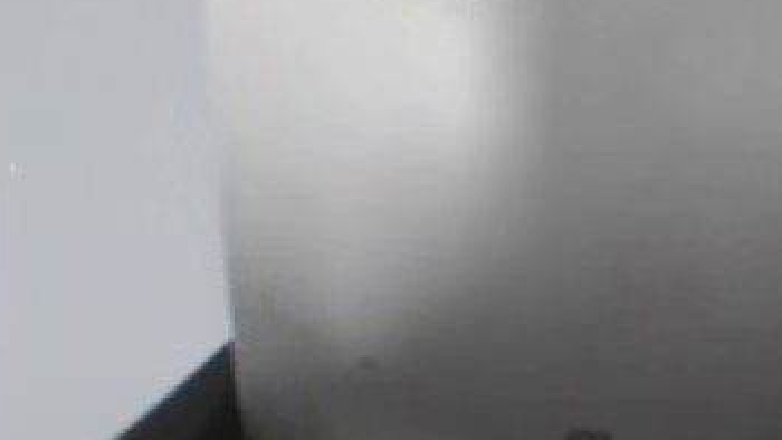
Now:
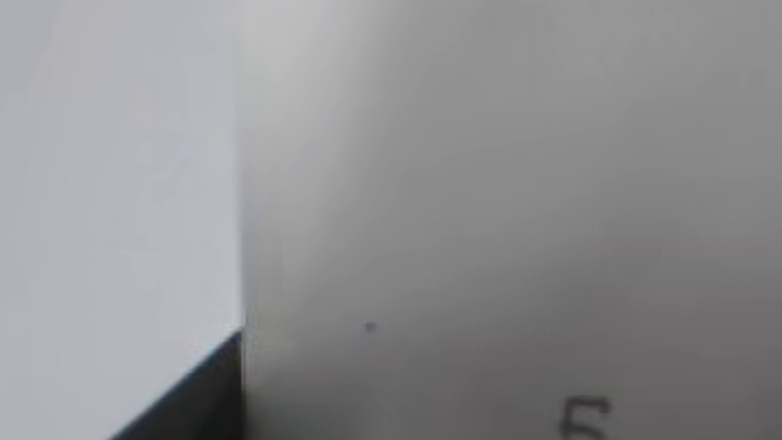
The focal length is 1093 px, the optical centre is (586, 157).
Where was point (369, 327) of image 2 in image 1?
moved
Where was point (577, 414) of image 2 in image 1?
moved
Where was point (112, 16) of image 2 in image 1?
out of view
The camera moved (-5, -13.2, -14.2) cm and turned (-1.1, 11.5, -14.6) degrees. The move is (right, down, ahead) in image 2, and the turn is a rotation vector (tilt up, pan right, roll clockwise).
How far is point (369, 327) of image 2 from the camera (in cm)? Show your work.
Same point in image 1: it moved, so can't triangulate
Depth by eye: about 9.2 cm
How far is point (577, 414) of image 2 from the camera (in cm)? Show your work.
Same point in image 1: it moved, so can't triangulate
Depth by eye: about 9.2 cm
